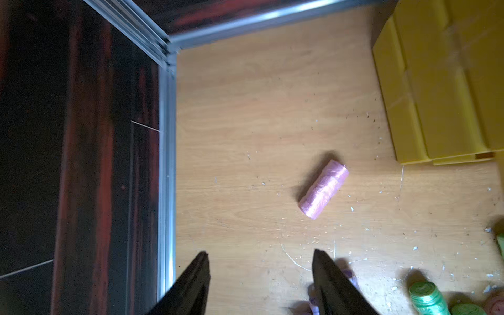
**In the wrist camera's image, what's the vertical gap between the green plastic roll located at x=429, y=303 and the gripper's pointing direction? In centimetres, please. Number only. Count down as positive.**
19.6

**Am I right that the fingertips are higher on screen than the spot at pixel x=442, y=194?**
no

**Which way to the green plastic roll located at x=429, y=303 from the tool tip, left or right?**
right

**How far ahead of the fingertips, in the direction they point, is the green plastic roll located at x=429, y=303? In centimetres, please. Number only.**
7.4

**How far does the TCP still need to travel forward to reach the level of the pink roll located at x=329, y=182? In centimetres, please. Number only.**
18.0

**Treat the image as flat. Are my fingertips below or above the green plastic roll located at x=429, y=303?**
above

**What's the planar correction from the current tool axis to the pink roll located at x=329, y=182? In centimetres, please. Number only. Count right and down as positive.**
11.7, 7.3

